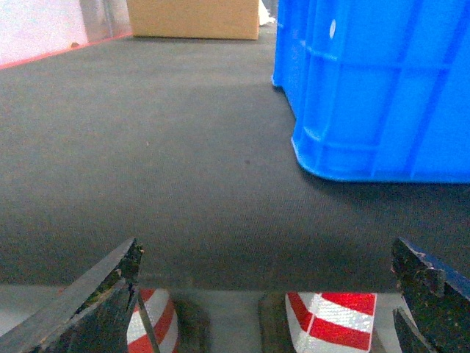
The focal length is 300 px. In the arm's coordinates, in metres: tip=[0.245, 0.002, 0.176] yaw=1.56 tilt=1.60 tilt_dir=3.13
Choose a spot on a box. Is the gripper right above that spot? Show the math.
Box: at (381, 95)
Spot straight below the gripper: (264, 345)
Error right in the picture ~ 0.082 m
Error up in the picture ~ 0.119 m
Picture right, in the arm's axes = (cos(yaw), sin(yaw)) = (cos(1.56), sin(1.56)) = (0.011, 1.000)
Picture up, in the arm's axes = (-sin(yaw), cos(yaw)) = (-1.000, 0.011)
Move = error right * picture right + error up * picture up = 0.082 * (0.011, 1.000) + 0.119 * (-1.000, 0.011) = (-0.118, 0.083) m
New position = tip + move = (0.245, 0.002) + (-0.118, 0.083) = (0.127, 0.085) m
Distance to move = sqrt((-0.118)**2 + 0.083**2) = 0.144 m
Lined up (within 0.02 m)? 0.144 >= 0.02, so no
